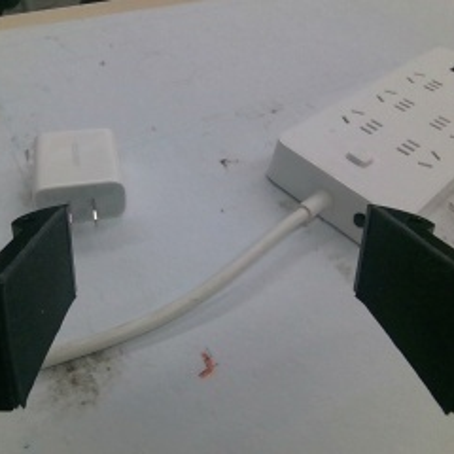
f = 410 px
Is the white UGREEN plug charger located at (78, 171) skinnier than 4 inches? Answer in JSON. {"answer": true}
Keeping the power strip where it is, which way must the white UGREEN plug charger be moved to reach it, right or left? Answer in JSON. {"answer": "right"}
